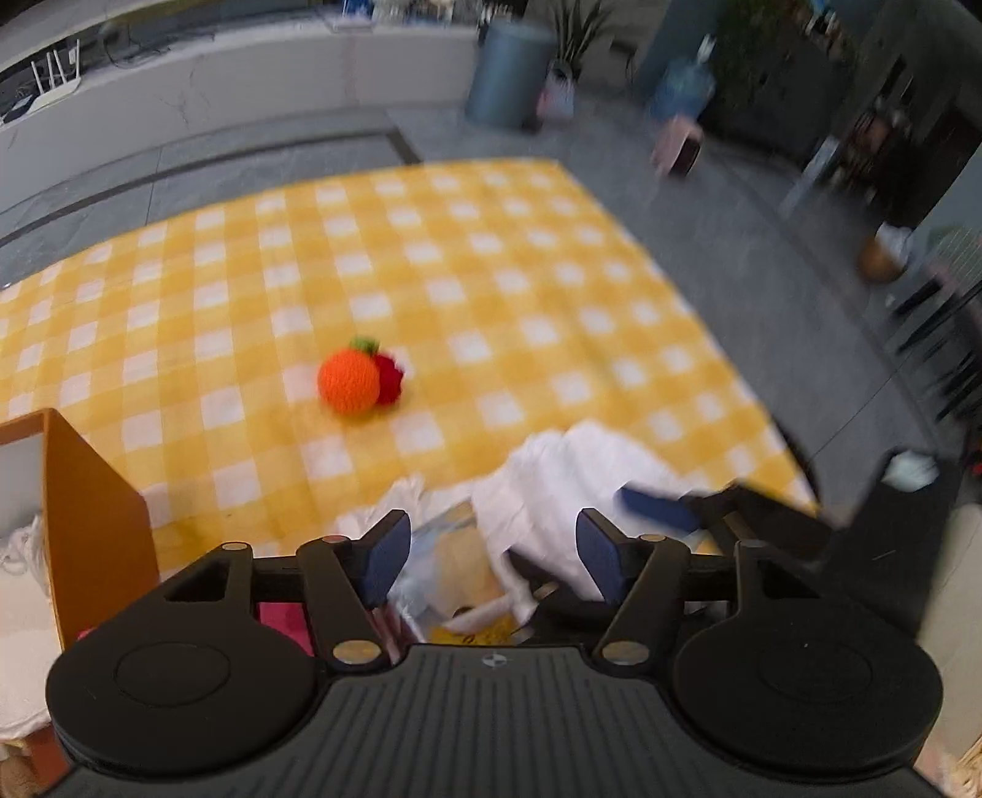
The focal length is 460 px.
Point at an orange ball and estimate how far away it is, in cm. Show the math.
Location: (349, 375)
Opposite edges: (345, 349), (352, 413)
Size in the image = √((352 - 345)² + (413 - 349)²) = 64 px
Actual size ≈ 3.9 cm
Distance = focal length × actual size / size in the image = 460 × 3.9 / 64 = 28.0 cm
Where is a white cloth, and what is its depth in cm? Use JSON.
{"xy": [526, 505], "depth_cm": 27.2}
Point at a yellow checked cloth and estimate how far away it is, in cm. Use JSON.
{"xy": [182, 339], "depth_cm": 27.5}
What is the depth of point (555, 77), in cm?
134.8
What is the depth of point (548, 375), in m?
0.337
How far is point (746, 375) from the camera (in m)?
1.009
